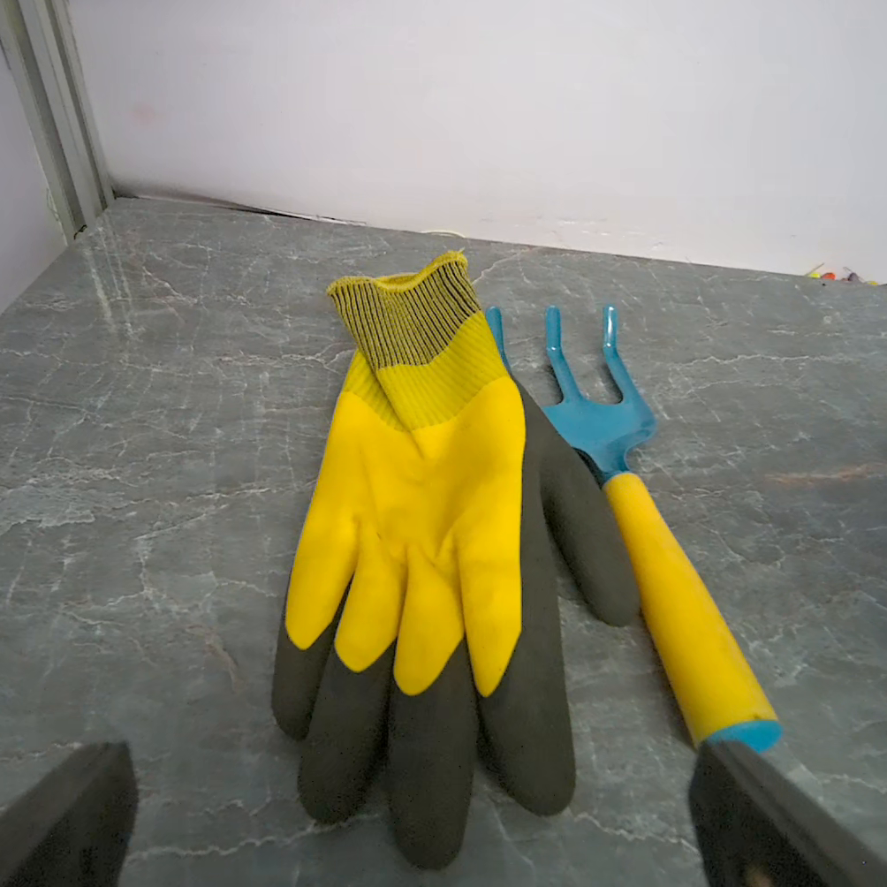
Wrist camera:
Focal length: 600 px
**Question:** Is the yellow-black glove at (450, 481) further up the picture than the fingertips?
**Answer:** Yes

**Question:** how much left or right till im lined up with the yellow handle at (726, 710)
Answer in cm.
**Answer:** Right 9.8 cm

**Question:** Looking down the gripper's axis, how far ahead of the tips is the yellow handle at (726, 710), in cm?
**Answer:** About 6.2 cm

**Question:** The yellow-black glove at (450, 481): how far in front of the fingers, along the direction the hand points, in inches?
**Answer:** About 5.4 in

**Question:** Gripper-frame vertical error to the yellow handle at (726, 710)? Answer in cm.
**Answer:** Down 6.1 cm

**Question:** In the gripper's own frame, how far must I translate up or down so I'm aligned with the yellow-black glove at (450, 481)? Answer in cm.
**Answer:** Down 3.1 cm

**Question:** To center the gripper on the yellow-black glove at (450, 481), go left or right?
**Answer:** Right

